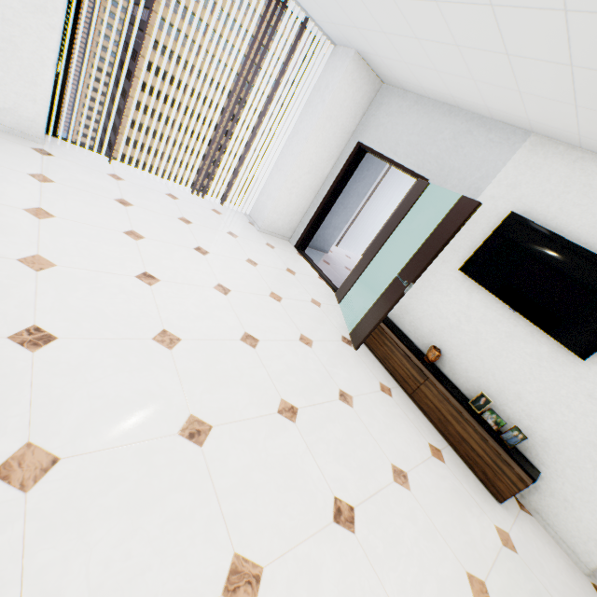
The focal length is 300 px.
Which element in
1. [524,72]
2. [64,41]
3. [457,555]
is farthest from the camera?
[64,41]

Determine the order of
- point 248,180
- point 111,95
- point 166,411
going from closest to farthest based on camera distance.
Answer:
1. point 166,411
2. point 248,180
3. point 111,95

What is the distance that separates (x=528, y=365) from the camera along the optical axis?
3092 mm

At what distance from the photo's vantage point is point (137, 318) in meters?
2.23

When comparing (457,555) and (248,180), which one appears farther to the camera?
(248,180)

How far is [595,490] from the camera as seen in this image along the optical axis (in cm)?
266

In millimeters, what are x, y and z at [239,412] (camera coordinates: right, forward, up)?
(-407, 2049, -784)

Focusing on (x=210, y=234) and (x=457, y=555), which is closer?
(x=457, y=555)

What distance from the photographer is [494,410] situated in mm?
3254

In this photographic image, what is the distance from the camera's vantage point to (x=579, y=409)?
2789mm

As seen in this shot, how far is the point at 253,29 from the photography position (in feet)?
189

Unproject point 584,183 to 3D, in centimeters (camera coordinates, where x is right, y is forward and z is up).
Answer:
(281, 293, 113)

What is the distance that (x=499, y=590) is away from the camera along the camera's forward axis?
6.66 ft

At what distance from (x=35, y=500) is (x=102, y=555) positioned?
1.13 ft

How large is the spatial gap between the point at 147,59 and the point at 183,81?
21.1 ft

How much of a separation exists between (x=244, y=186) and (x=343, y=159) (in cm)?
192

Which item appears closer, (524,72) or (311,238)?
(524,72)

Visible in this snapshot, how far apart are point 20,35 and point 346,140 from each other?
4182mm

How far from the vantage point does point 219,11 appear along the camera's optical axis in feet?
176

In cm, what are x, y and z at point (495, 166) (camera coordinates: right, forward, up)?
(231, 350, 155)

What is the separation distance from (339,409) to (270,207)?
3.76 m

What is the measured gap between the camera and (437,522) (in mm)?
2217

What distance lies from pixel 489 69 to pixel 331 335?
9.94 ft
